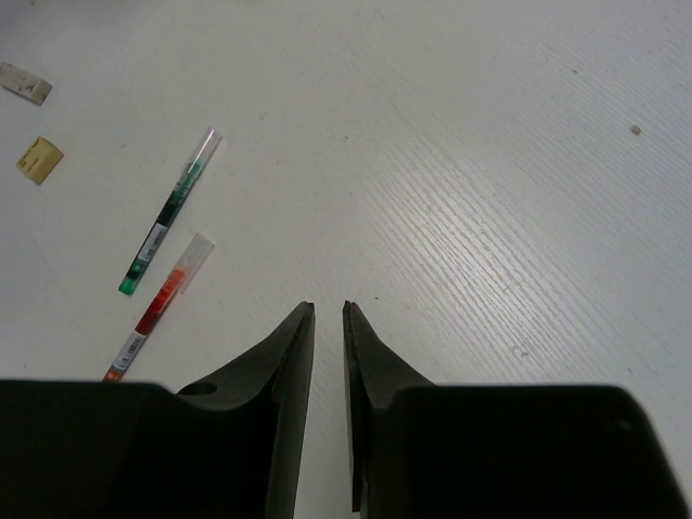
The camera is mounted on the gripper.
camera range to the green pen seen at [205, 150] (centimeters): 33
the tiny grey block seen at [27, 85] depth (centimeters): 37
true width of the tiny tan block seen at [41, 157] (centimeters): 3
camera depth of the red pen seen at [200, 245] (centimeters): 31
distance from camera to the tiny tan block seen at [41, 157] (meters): 0.35
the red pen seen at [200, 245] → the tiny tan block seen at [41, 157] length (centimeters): 17
